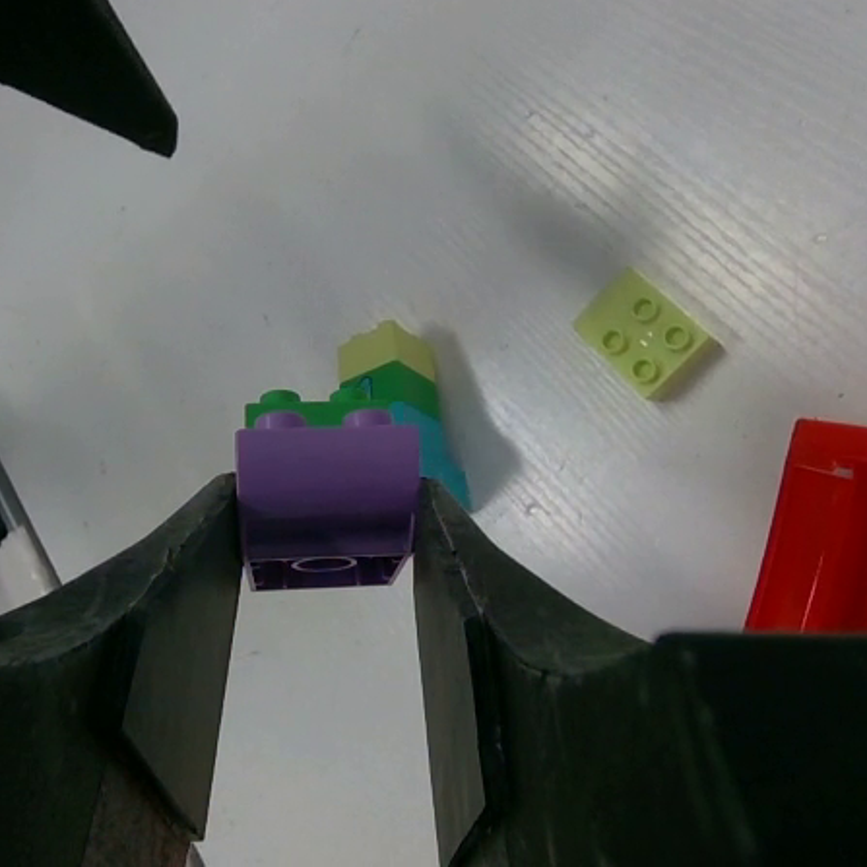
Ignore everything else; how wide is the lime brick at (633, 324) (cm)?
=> 3.0
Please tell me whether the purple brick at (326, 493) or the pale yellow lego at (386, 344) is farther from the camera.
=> pale yellow lego
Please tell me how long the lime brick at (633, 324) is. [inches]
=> 1.7
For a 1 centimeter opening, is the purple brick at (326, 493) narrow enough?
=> Nope.
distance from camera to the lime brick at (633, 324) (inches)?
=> 11.0
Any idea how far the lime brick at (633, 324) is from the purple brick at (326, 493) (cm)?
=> 18.5
